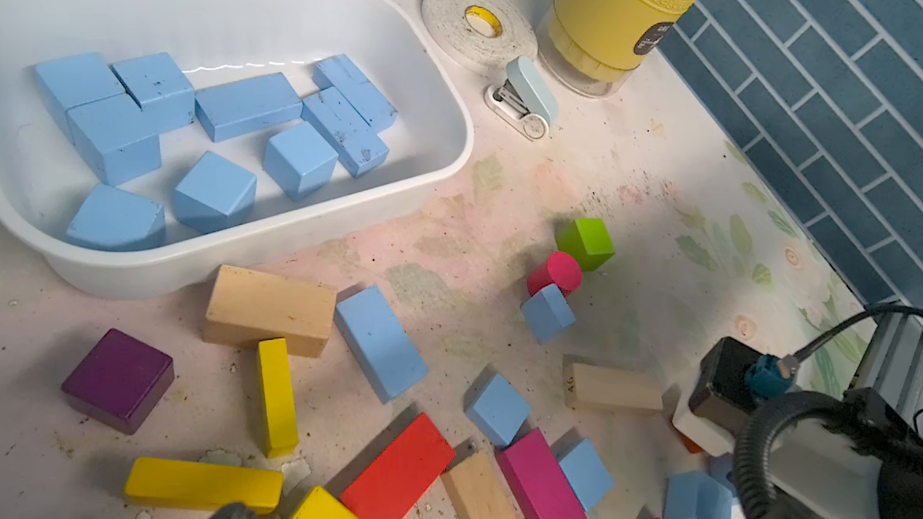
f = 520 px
Input: From this vantage point, how far off is the sky-blue block at (394, 366)?
A) 11.7 inches
B) 16.9 inches
Output: A)
Input: fingertips—the purple cube distance?
A) 4.5 inches
B) 15.7 inches
C) 8.4 inches
D) 29.3 inches
Output: C)
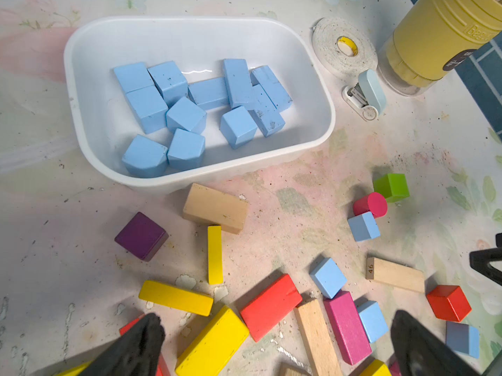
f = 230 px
Input: From this vantage point, how far off is the purple cube?
A) 4.0 inches
B) 8.0 inches
C) 16.2 inches
Output: B)
Input: fingertips—the sky-blue block at (169, 79) distance?
A) 9.8 inches
B) 16.4 inches
C) 27.4 inches
Output: A)
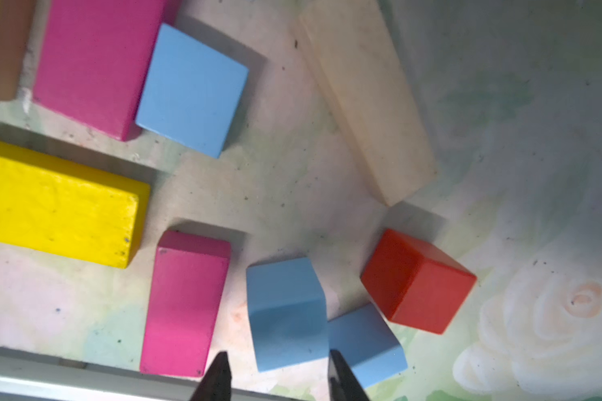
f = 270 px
Input: From this vantage point, how far off is the blue block at (194, 83)?
A) 13.0 inches
B) 1.8 inches
C) 3.4 inches
D) 6.7 inches
Output: C)
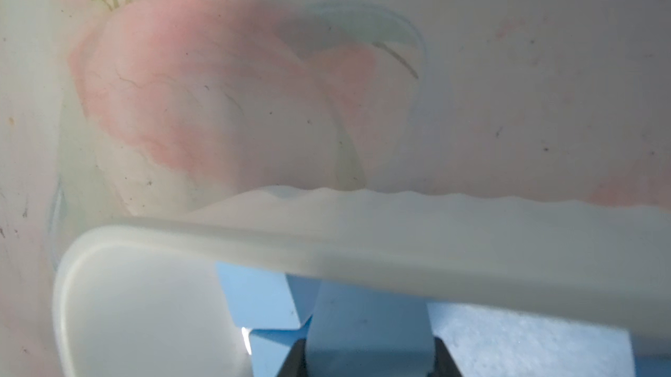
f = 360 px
Input: From this vantage point, how far off is the blue block at (368, 338)?
A) 3.2 inches
B) 2.1 inches
Output: A)
